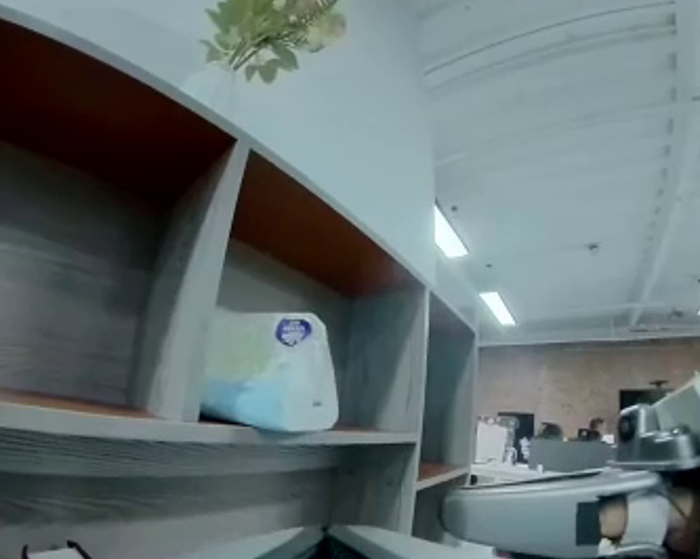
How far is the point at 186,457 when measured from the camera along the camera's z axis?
24.2 centimetres

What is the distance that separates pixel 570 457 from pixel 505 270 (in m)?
2.100

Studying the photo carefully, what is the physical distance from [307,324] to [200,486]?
20.7 centimetres

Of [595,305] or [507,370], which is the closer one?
[595,305]

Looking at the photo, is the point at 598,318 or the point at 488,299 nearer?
the point at 488,299

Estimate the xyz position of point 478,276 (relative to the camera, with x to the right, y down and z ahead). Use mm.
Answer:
(1425, -76, 3548)

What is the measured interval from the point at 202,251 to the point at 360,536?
0.189 meters

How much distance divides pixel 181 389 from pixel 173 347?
0.036m

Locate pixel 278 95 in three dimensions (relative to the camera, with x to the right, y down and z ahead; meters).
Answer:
(-0.102, -0.289, 0.483)

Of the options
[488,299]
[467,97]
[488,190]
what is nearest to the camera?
[467,97]

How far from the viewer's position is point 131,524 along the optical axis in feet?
0.600

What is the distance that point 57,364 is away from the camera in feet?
0.618

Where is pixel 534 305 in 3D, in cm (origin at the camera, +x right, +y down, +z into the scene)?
(237.5, 23.2, 389.2)

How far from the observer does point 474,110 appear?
193.3 centimetres

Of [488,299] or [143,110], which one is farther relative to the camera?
[488,299]

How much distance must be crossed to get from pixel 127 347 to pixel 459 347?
575 mm

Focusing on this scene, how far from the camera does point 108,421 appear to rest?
4.66 inches

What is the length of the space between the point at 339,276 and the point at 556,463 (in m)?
2.177

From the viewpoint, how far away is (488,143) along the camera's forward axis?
212.3cm

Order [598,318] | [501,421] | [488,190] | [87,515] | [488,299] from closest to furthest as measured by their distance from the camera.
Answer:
1. [87,515]
2. [501,421]
3. [488,190]
4. [488,299]
5. [598,318]

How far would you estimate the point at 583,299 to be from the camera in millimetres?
3509

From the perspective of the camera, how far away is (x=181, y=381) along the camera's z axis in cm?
16.3

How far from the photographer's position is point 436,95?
1.894m
